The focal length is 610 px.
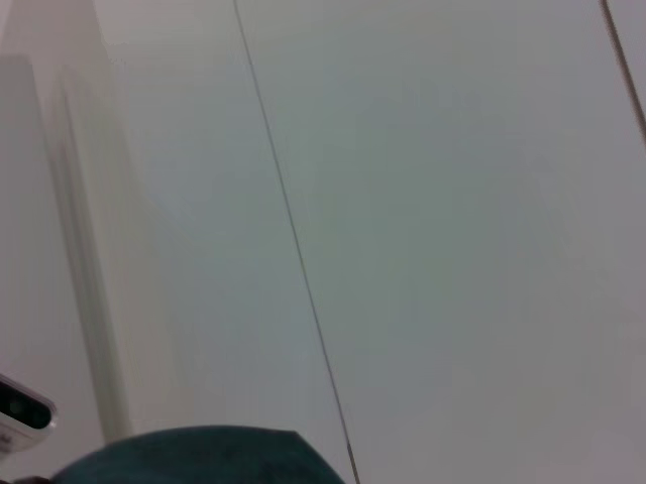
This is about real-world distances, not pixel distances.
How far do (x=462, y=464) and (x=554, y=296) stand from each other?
0.176 meters

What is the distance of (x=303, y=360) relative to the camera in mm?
669

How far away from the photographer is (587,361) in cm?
41.4

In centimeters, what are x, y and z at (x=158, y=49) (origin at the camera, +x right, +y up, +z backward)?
(-23.3, 26.5, -84.0)

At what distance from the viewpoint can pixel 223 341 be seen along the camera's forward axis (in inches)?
32.25

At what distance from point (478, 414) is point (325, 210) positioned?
9.35 inches

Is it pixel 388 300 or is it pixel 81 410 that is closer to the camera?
pixel 388 300

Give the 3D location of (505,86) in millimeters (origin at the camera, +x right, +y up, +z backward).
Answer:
(123, 111, -431)

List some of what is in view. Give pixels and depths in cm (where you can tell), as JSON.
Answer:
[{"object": "white wall", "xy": [403, 202], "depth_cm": 51.9}, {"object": "bag", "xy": [201, 460]}]

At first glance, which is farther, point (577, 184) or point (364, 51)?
point (364, 51)

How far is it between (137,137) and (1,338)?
677 millimetres

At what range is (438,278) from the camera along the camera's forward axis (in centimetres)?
50.1

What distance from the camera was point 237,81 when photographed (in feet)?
2.282

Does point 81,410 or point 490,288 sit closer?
point 490,288

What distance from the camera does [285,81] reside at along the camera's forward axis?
0.626 meters

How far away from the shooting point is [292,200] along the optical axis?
643 millimetres

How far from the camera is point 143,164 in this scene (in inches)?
36.85

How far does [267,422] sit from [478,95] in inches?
19.06
